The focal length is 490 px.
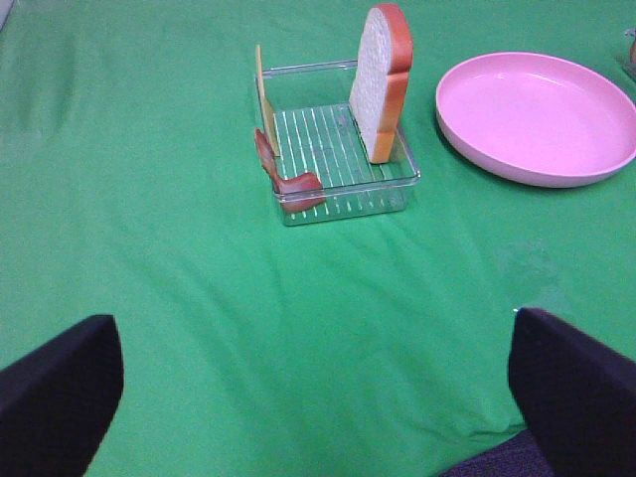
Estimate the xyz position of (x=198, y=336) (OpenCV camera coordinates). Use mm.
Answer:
(-94, 96, 394)

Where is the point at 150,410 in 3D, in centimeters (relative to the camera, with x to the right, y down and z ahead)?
(-12.0, 14.0, 35.7)

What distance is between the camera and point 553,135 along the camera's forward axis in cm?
53.6

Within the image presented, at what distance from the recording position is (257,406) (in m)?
0.358

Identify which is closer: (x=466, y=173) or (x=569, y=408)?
(x=569, y=408)

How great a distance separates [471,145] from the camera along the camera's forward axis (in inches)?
19.29

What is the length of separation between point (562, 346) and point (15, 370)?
10.4 centimetres

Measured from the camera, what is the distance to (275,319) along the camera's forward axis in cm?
40.3

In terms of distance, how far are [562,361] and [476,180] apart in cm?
42.4

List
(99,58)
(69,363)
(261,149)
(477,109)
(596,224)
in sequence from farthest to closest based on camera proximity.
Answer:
(99,58) → (477,109) → (596,224) → (261,149) → (69,363)

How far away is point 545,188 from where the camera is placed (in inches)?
19.48

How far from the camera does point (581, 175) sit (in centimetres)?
46.2

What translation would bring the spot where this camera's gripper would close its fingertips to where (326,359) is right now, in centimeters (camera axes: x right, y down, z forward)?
(0.8, 7.9, 26.0)

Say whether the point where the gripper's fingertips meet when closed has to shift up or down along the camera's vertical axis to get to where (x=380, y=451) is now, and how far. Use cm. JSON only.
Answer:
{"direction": "down", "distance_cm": 12.9}

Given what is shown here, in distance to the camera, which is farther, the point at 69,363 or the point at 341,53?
the point at 341,53

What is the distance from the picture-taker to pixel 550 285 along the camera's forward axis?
42.2 cm

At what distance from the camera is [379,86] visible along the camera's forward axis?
463mm

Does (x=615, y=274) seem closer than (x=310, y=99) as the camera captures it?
Yes

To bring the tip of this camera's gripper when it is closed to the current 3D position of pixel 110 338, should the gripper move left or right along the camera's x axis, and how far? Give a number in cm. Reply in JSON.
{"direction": "left", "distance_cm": 4.7}

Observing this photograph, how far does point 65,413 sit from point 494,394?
33.5 cm

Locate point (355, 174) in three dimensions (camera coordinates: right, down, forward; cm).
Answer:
(4.0, -4.4, 50.7)

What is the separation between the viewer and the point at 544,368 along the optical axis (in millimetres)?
106

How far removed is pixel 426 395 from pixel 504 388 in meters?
0.058

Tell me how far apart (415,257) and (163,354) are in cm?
22.7

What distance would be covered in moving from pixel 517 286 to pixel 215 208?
0.936 feet

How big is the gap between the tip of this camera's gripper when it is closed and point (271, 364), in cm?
27.2

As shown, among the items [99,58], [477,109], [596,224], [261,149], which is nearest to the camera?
[261,149]
